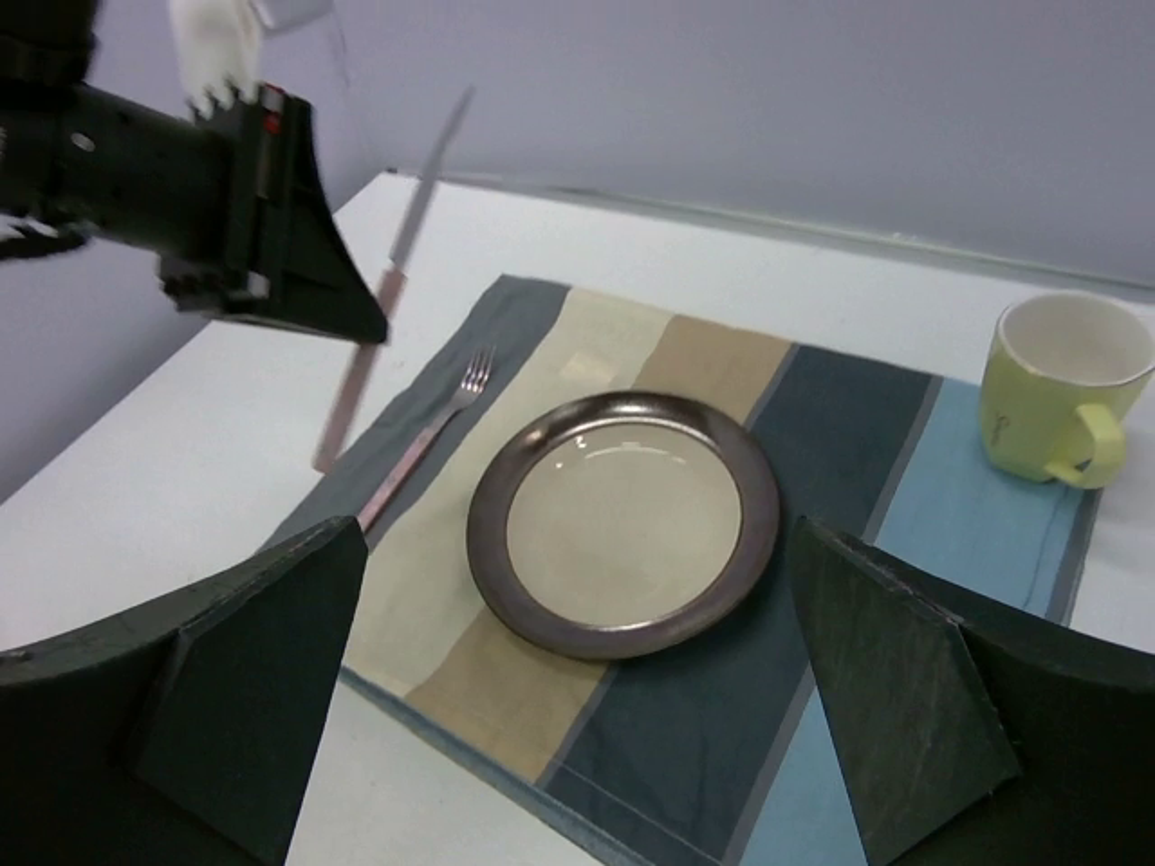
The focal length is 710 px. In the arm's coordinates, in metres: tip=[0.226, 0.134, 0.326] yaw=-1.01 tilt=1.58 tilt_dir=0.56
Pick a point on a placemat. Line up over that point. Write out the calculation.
Placemat: pixel (679, 756)
Spot straight below the gripper: (695, 852)
Error right in the image ≈ -0.004 m
Error up in the image ≈ 0.050 m
Image right, in the arm's axes = (cos(yaw), sin(yaw)) = (cos(-1.01), sin(-1.01)) = (0.532, -0.847)
Image up, in the arm's axes = (-sin(yaw), cos(yaw)) = (0.847, 0.532)
Move = error right * image right + error up * image up = -0.004 * (0.532, -0.847) + 0.050 * (0.847, 0.532) = (0.040, 0.030) m
Target = tip + move = (0.226, 0.134) + (0.040, 0.030) = (0.266, 0.164) m
Distance to move = sqrt(0.040^2 + 0.030^2) = 0.050 m
Lined up already (within 0.02 m)? 0.050 >= 0.02, so no
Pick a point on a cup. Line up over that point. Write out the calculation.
Cup: pixel (1072, 356)
Spot straight below the gripper: (695, 852)
Error right in the image ≈ 0.266 m
Error up in the image ≈ 0.244 m
Image right, in the arm's axes = (cos(yaw), sin(yaw)) = (cos(-1.01), sin(-1.01)) = (0.532, -0.847)
Image up, in the arm's axes = (-sin(yaw), cos(yaw)) = (0.847, 0.532)
Move = error right * image right + error up * image up = 0.266 * (0.532, -0.847) + 0.244 * (0.847, 0.532) = (0.348, -0.095) m
Target = tip + move = (0.226, 0.134) + (0.348, -0.095) = (0.574, 0.039) m
Distance to move = sqrt(0.348^2 + (-0.095)^2) = 0.361 m
Lined up already (within 0.02 m)? 0.361 >= 0.02, so no
